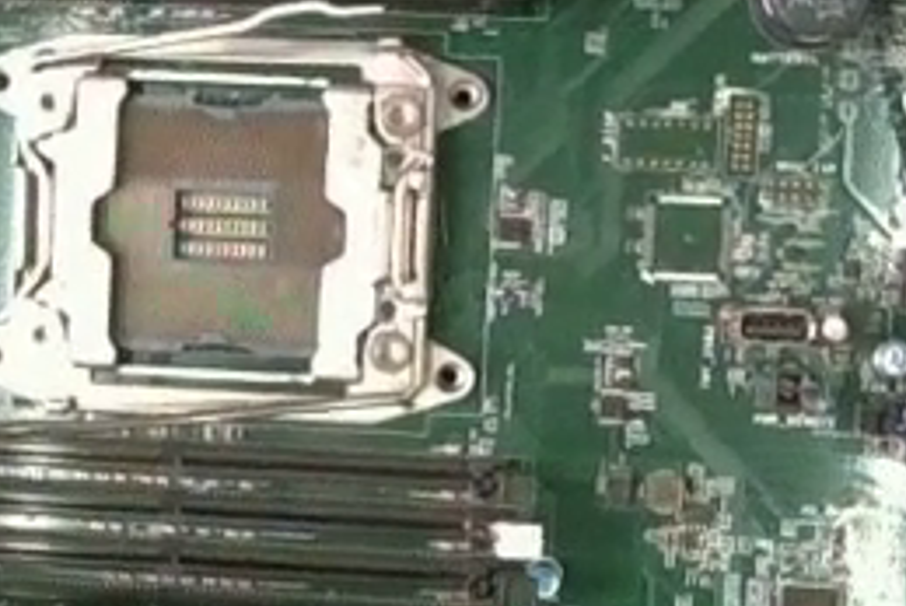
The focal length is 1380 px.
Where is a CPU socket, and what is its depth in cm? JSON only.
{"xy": [225, 194], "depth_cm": 27.8}
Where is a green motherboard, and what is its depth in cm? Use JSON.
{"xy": [225, 327], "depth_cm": 27.9}
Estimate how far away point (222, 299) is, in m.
0.279
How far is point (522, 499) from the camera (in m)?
0.260
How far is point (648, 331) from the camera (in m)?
0.277
